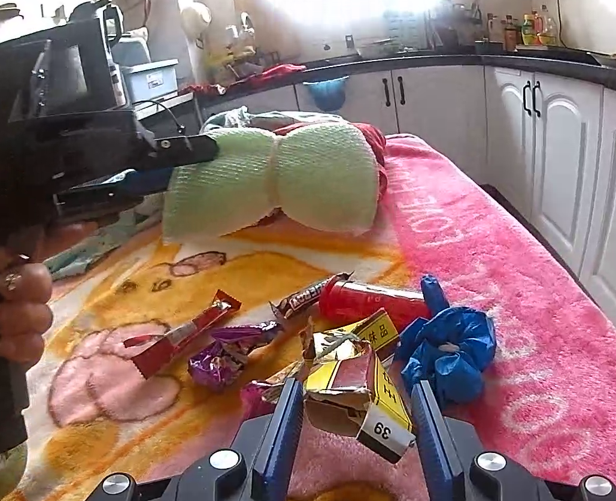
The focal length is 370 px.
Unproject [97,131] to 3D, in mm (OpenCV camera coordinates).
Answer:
(-97, -56, 142)

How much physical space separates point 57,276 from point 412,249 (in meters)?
0.570

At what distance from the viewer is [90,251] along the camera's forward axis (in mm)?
564

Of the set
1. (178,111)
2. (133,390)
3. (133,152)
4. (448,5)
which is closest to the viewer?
(133,152)

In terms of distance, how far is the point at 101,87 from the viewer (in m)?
0.736

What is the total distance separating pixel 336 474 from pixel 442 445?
0.126 meters

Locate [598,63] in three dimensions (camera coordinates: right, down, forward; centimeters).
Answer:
(75.4, -55.6, 67.2)

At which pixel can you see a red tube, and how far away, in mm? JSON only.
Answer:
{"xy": [370, 299], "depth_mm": 269}

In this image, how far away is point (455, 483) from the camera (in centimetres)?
6.4

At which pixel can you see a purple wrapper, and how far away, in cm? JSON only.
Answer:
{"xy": [223, 362], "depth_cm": 25.8}

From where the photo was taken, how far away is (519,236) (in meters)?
0.343

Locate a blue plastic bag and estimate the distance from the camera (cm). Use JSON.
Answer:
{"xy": [448, 350], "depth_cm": 20.8}

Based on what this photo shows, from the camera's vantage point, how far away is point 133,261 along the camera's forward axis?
497 mm

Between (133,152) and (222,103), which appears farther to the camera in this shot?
(222,103)

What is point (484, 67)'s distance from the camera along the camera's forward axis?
4.396 ft

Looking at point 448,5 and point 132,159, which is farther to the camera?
point 448,5

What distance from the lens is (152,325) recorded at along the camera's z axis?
1.132ft

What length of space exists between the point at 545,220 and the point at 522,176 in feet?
0.748

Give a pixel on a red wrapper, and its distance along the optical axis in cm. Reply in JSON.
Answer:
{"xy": [184, 335], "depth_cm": 29.5}

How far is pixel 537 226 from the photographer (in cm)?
117.0

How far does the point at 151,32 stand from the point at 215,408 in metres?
1.953
